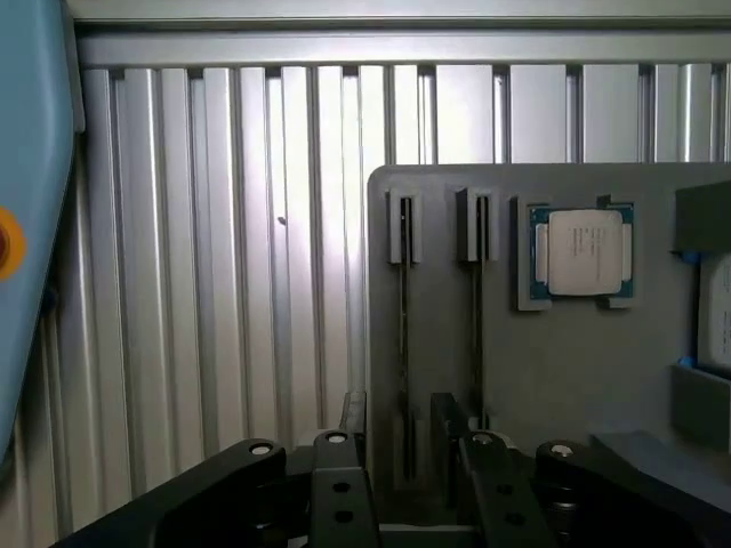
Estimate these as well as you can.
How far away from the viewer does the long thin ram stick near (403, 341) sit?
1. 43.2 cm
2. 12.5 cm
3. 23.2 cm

3. 23.2 cm

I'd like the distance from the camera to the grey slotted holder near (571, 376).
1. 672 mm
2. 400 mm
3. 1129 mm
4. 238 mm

4. 238 mm

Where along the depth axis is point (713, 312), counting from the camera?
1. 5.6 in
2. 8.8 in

2. 8.8 in

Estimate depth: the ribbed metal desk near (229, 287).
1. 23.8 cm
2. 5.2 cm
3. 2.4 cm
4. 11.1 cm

1. 23.8 cm

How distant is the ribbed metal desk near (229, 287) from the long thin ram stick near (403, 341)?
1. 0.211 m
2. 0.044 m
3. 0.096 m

3. 0.096 m

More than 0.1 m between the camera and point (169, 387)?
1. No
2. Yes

2. Yes

